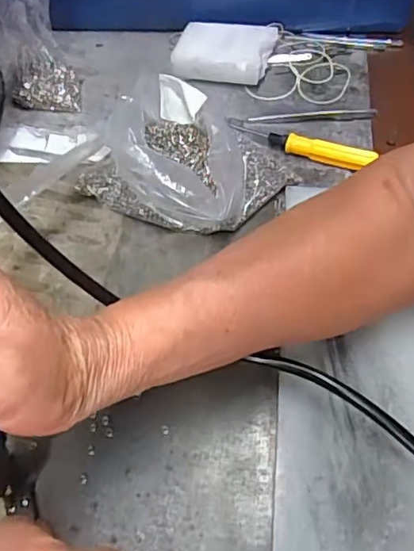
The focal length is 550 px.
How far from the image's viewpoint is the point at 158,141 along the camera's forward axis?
0.414 meters

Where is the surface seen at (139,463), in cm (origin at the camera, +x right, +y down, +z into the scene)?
(-3.6, 9.7, 31.3)

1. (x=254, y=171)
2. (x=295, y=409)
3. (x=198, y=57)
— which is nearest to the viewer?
(x=295, y=409)

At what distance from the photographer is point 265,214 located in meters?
0.387

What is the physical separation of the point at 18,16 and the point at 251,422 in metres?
0.345

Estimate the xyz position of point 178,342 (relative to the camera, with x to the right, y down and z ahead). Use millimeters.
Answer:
(-12, 28, 247)

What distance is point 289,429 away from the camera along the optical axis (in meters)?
0.308

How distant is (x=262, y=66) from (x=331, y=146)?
102mm

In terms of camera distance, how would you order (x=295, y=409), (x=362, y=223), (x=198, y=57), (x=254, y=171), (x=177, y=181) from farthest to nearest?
(x=198, y=57), (x=254, y=171), (x=177, y=181), (x=295, y=409), (x=362, y=223)

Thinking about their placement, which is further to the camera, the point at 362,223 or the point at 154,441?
the point at 154,441

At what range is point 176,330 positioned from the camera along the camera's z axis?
244 mm

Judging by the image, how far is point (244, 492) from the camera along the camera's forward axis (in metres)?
0.302

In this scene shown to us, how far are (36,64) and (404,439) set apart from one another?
384 millimetres

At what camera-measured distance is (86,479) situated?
0.310 m

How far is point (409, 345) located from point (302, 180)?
0.466 feet

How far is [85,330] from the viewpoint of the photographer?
231 millimetres

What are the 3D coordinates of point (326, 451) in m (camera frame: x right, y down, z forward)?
(0.061, 0.088, 0.302)

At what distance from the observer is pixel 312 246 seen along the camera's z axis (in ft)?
0.880

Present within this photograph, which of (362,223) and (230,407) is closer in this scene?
(362,223)

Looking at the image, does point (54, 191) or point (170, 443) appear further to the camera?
point (54, 191)

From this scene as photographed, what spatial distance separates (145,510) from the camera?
30.1cm

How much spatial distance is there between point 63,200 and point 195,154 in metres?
0.104

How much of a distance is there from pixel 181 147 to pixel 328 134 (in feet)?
0.387
